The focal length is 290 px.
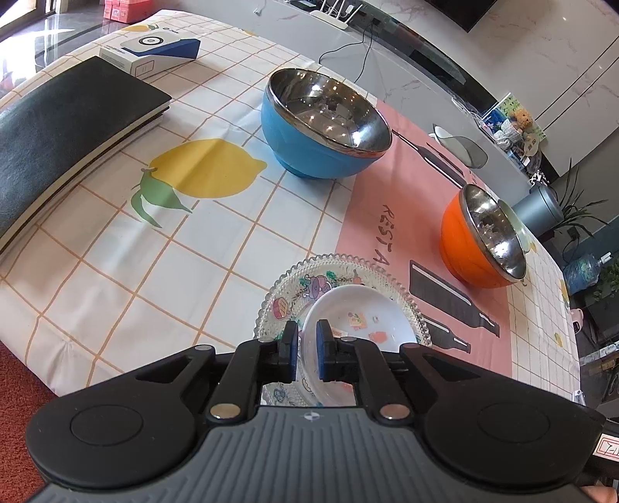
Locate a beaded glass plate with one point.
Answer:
[294, 286]

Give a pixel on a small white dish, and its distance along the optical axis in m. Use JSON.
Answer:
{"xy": [359, 320], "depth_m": 0.200}

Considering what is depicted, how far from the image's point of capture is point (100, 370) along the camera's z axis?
12.6 centimetres

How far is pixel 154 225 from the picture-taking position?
185mm

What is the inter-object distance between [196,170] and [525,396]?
25.4 cm

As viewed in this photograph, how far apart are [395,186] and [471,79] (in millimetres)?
1544

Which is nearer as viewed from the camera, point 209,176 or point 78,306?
point 78,306

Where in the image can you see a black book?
[66, 128]

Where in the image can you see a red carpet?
(16, 386)

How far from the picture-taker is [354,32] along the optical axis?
3.655 ft

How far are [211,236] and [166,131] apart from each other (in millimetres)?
123

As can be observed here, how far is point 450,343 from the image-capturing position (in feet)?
0.850

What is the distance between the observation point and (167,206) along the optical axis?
7.74 inches

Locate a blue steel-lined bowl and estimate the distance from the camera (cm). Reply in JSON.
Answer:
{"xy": [309, 154], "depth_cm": 22.1}

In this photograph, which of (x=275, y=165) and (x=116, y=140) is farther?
(x=275, y=165)

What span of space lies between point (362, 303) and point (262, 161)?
0.159 m

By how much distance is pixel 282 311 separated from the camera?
0.180m

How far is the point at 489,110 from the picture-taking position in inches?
52.14

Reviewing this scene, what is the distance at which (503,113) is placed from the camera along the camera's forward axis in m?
1.267

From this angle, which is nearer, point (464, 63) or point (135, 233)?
point (135, 233)

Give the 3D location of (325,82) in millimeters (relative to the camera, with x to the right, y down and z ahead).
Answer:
(15, -183, 260)

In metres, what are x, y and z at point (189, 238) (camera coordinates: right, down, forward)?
(-0.086, -0.015, 0.194)
